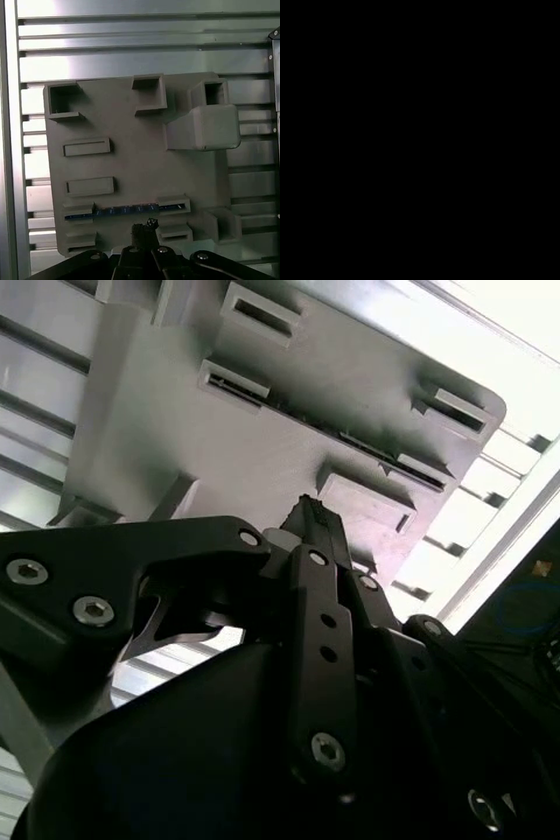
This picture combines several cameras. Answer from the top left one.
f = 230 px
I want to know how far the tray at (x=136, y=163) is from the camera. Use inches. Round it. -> 11 inches from the camera.
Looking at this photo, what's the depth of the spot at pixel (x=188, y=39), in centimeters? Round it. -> 30 centimeters or so.
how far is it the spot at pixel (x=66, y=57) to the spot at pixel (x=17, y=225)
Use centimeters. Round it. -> Just about 22 centimeters.
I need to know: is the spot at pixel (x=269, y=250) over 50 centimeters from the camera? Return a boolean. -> False
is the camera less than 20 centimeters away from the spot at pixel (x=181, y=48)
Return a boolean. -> False
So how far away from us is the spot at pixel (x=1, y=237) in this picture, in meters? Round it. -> Its depth is about 0.27 meters.
